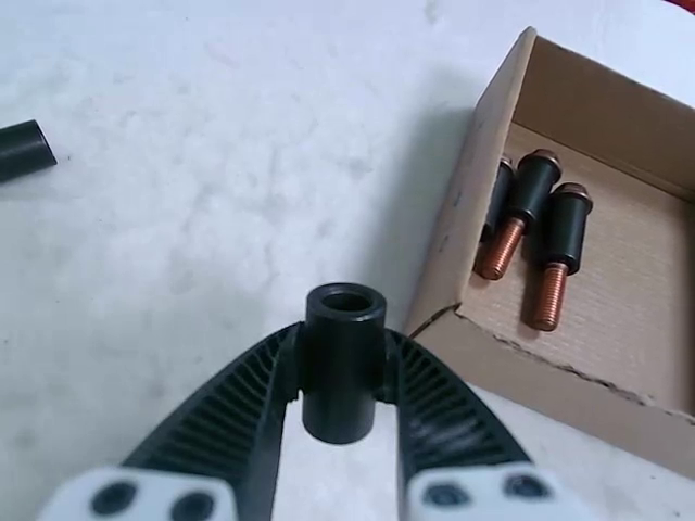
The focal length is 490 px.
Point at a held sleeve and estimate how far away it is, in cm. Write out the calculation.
Position in the image: (344, 368)
Opposite edges: (343, 283), (343, 444)
Span in pixels = 444 - 283 = 161 px
True span ≈ 4.1 cm
Depth = focal length × true span / span in pixels = 490 × 4.1 / 161 = 12.5 cm
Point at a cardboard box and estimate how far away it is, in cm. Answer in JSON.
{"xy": [478, 194], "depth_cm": 17.4}
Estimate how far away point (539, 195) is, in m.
0.220
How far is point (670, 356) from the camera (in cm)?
21.5
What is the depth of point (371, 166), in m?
0.229
